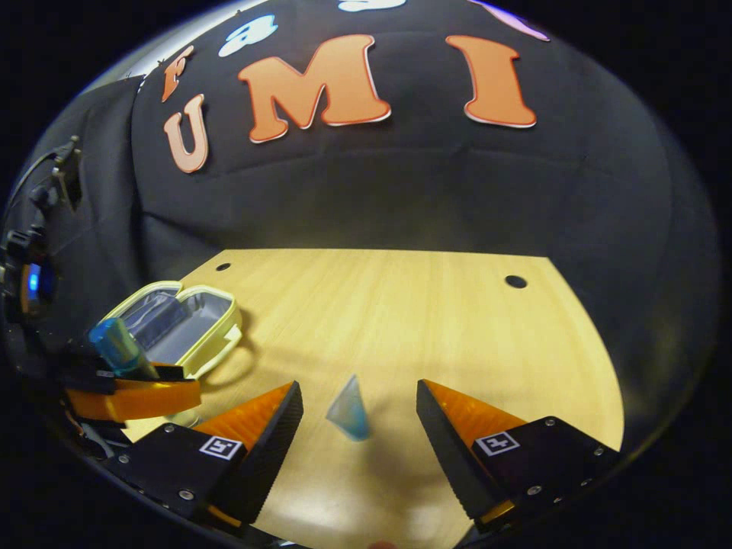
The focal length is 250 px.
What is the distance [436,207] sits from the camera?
0.55 meters

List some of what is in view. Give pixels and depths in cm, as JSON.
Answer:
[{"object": "suitcase", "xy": [183, 324], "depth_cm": 42.5}]

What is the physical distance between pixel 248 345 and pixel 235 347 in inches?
1.11

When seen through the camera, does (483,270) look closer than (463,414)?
No

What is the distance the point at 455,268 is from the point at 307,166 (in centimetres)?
45.8

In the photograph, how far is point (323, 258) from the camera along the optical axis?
2.219 ft

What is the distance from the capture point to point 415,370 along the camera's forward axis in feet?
1.07

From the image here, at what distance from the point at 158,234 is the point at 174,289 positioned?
52.0 centimetres

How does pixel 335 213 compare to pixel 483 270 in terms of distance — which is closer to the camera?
pixel 483 270

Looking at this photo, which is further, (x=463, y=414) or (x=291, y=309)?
(x=291, y=309)

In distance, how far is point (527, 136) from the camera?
1.177 feet

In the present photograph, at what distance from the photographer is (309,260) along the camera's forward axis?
2.220ft

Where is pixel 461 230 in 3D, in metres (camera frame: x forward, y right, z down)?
(0.570, 0.239, -0.124)

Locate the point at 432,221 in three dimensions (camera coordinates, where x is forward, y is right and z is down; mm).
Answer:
(575, 164, -147)

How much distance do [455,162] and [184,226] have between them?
39.53 inches

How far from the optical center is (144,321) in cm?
34.2

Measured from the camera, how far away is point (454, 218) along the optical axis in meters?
0.56

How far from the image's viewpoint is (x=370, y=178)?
53.7 cm
